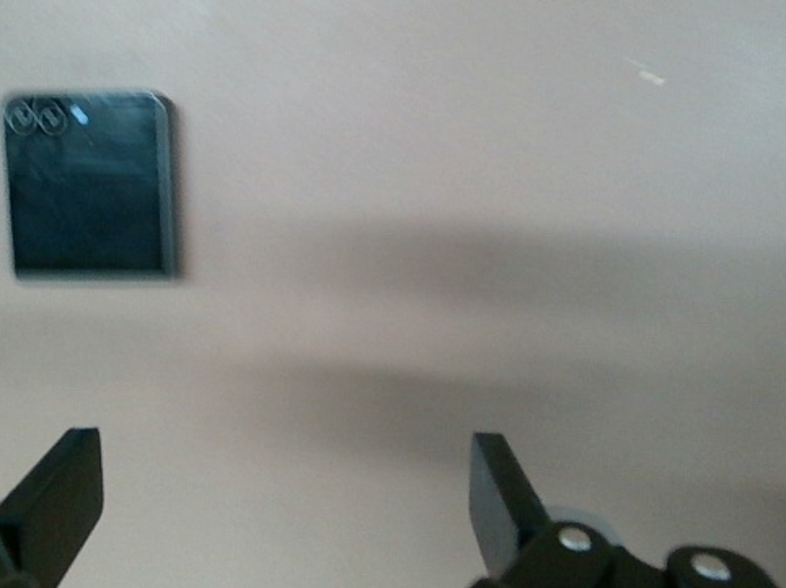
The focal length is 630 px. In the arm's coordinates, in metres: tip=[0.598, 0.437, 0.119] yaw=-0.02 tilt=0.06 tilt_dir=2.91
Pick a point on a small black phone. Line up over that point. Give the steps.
Small black phone: pixel (88, 152)
Where the gripper would land: (324, 320)
Offset right in the picture ≈ -0.102 m
Offset up in the picture ≈ 0.078 m
Picture right, in the arm's axes = (cos(yaw), sin(yaw)) = (cos(-0.02), sin(-0.02)) = (1.000, -0.020)
Picture up, in the arm's axes = (-sin(yaw), cos(yaw)) = (0.020, 1.000)
Move = offset right · picture right + offset up · picture up = -0.102 · (1.000, -0.020) + 0.078 · (0.020, 1.000) = (-0.100, 0.080) m
New position = tip + move = (0.598, 0.437) + (-0.100, 0.080) = (0.498, 0.517) m
Distance to move = √((-0.100)² + 0.080²) = 0.128 m
Lined up to begin with (within 0.02 m)? 0.128 ≥ 0.02, so no
